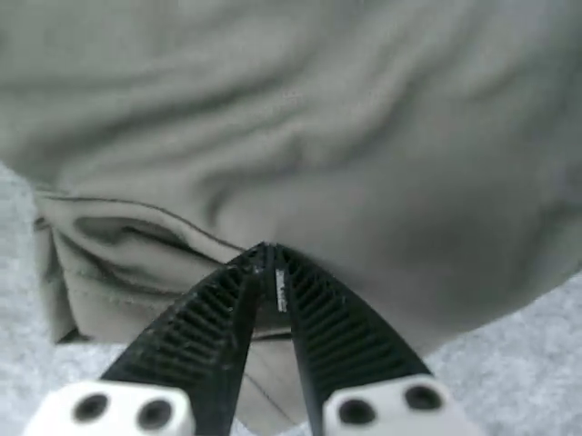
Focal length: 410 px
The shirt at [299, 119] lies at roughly 12.2 cm from the camera.
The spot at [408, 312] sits 14.7 cm from the camera.
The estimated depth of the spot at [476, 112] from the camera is 11.8 cm.
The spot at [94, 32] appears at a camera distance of 11.5 cm.
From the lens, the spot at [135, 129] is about 12.6 cm away.
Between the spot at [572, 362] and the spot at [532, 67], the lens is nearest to the spot at [532, 67].
